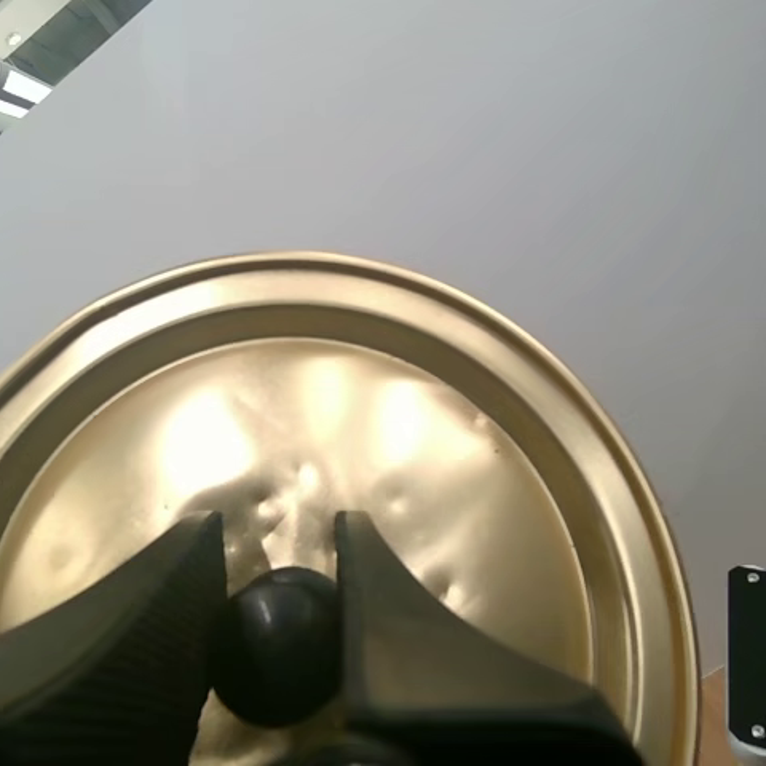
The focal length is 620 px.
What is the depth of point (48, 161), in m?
0.433
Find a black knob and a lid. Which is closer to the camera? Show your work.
Black knob: pixel (281, 647), depth: about 11.1 cm
Lid: pixel (461, 527), depth: about 14.4 cm
Compare the depths: 11.1 < 14.4
Closer to the camera: black knob
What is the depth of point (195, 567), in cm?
10.5
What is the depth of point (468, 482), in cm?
14.6
